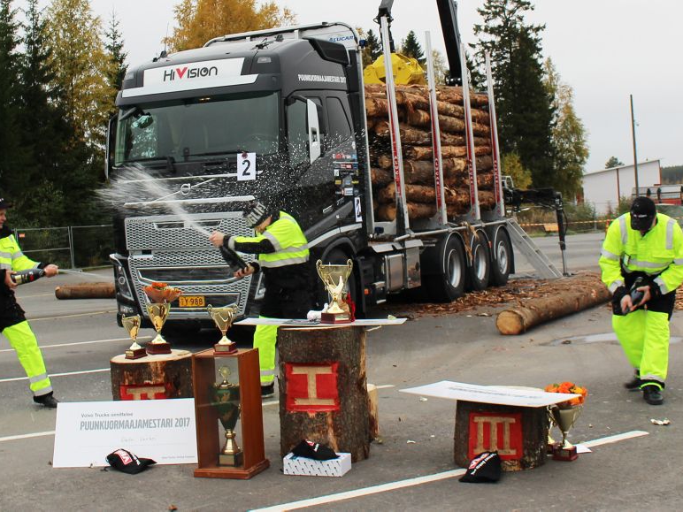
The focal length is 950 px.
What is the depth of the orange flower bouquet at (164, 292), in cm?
689.5
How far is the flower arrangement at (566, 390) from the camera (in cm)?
615.2
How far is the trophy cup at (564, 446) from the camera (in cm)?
596.5
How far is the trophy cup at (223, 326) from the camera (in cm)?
622.3
